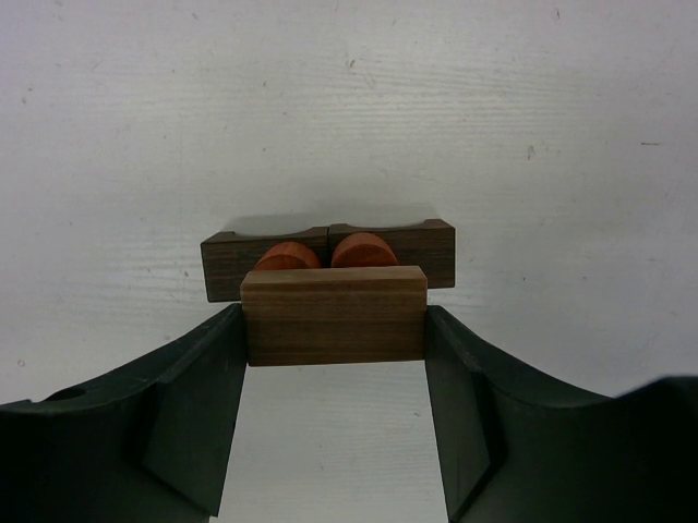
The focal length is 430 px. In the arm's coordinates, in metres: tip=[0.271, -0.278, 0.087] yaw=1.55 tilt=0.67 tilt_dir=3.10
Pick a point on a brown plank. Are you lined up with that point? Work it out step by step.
Brown plank: pixel (333, 300)
Going straight down, the gripper lands at: (332, 335)
Offset right in the picture ≈ 0.000 m
Offset up in the picture ≈ 0.014 m
Picture right, in the arm's axes = (cos(yaw), sin(yaw)) = (cos(1.55), sin(1.55)) = (0.021, 1.000)
Picture up, in the arm's axes = (-sin(yaw), cos(yaw)) = (-1.000, 0.021)
Move = offset right × picture right + offset up × picture up = 0.000 × (0.021, 1.000) + 0.014 × (-1.000, 0.021) = (-0.014, 0.000) m
New position = tip + move = (0.271, -0.278) + (-0.014, 0.000) = (0.257, -0.278) m
Length of the move = √((-0.014)² + 0.000²) = 0.014 m
Lined up (within 0.02 m)? 0.014 < 0.02, so yes
